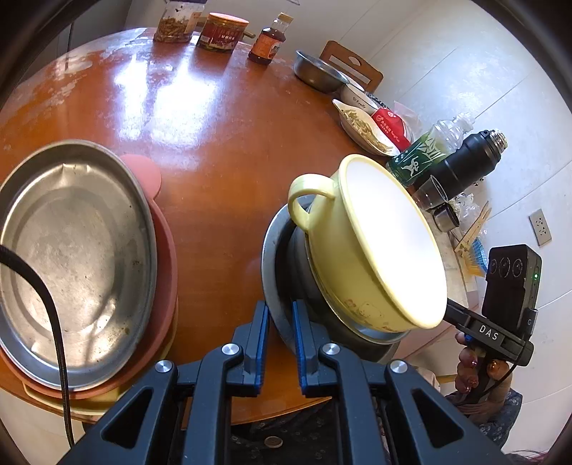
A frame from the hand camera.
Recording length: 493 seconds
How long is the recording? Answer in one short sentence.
The recording is 493 seconds long.
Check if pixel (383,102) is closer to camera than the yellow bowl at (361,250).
no
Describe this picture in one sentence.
A black two-fingered gripper is at a glossy brown table with a yellow handled pot tilted over metal bowls, a stack of dishes on the left, and bottles and containers toward the back.
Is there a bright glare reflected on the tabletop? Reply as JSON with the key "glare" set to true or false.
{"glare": true}
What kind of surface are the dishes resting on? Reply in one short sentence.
They are resting on a shiny reddish-brown table.
